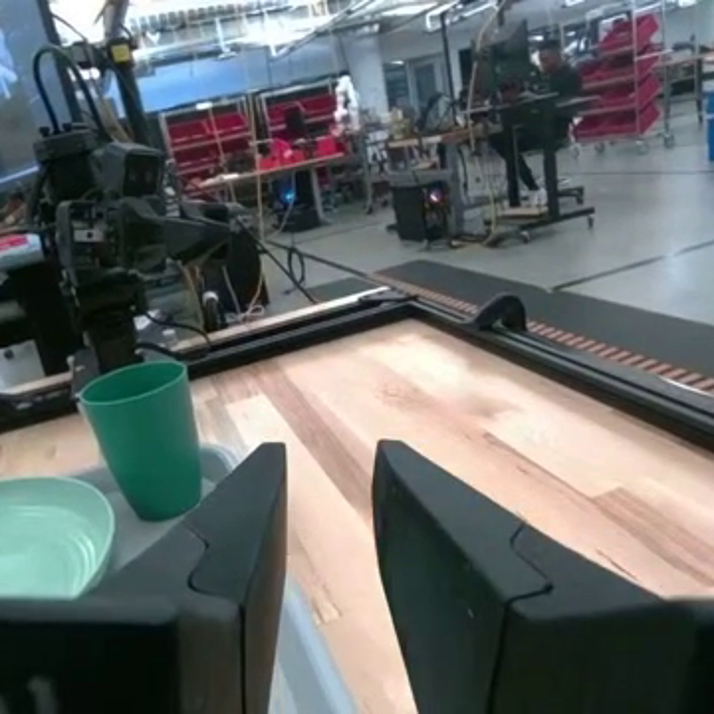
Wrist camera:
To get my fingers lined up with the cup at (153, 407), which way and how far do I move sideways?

left by 9.2 centimeters

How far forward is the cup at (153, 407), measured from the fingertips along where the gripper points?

31.4 centimeters

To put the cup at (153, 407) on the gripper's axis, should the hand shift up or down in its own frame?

down

